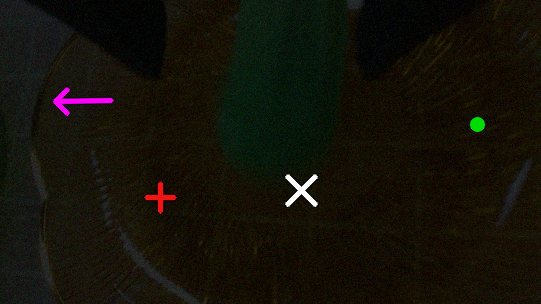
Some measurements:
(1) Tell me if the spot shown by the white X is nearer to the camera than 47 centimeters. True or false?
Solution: true
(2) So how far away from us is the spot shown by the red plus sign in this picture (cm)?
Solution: approx. 21.3 centimeters
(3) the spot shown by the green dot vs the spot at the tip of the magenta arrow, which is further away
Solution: the spot at the tip of the magenta arrow
